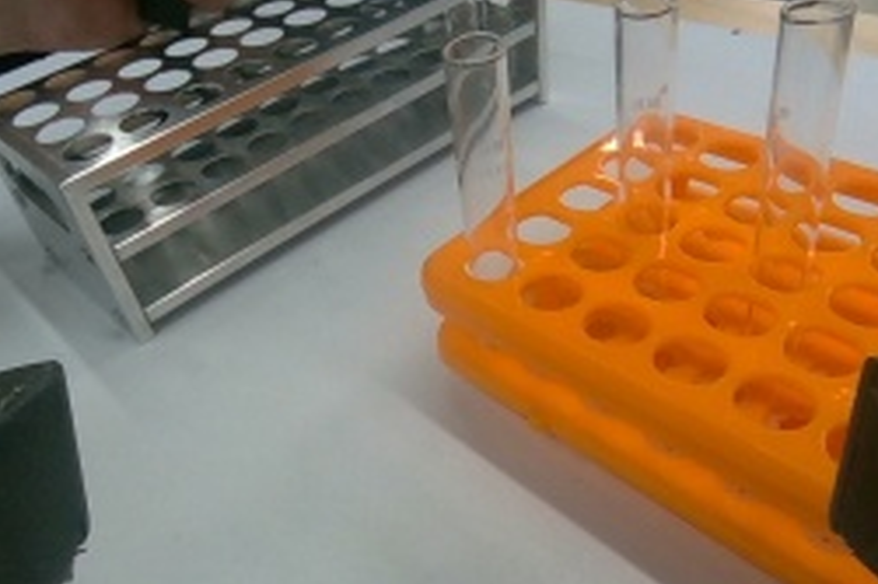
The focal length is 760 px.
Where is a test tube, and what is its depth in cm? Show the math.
Position in the image: (816, 19)
Endpoints: (767, 138), (830, 147)
Size in the image = √((830 - 767)² + (147 - 138)²) = 64 px
True size ≈ 1.5 cm
Distance = focal length · true size / size in the image = 760 · 1.5 / 64 = 17.8 cm
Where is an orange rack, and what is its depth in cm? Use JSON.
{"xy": [676, 365], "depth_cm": 19.7}
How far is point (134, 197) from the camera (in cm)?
27.9
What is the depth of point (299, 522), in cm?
23.2
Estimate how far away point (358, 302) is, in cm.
30.3
